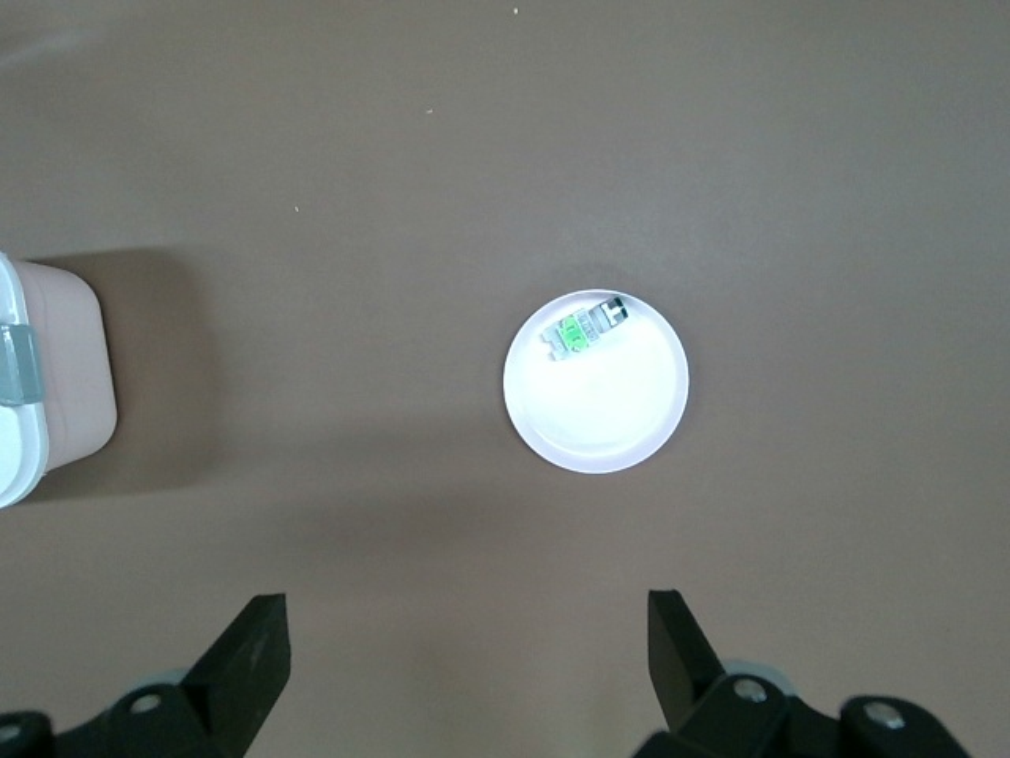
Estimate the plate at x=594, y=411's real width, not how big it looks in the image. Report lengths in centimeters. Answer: 18.6 centimeters
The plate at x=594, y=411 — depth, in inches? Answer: 24.9 inches
